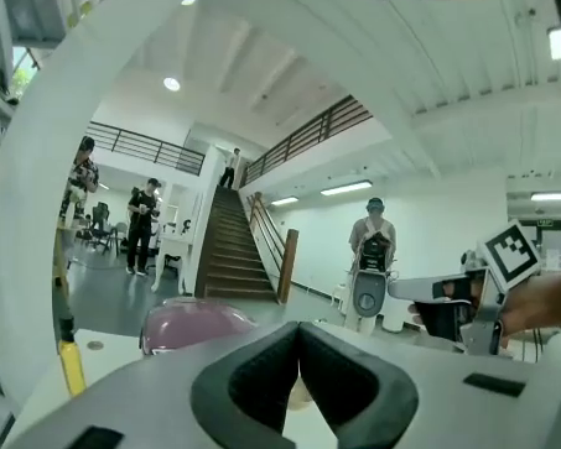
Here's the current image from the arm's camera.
measured depth of the surface at x=359, y=134: 231 centimetres
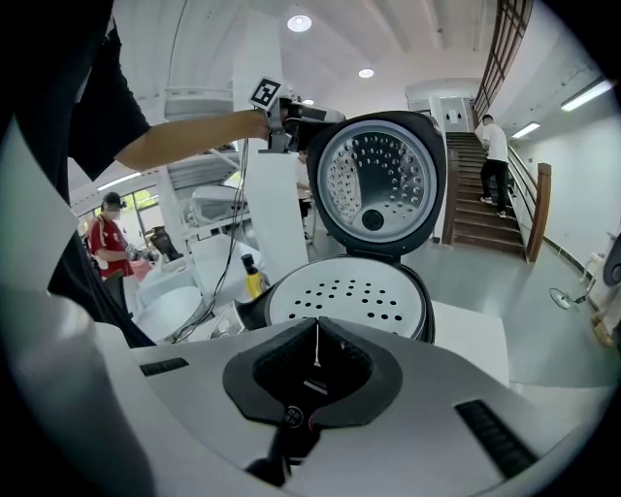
measured depth of the surface at x=421, y=264: 145 centimetres
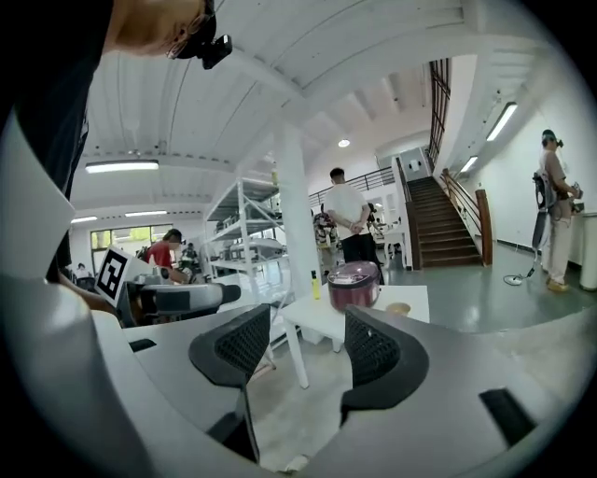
measured depth of the surface at x=368, y=189: 645 centimetres
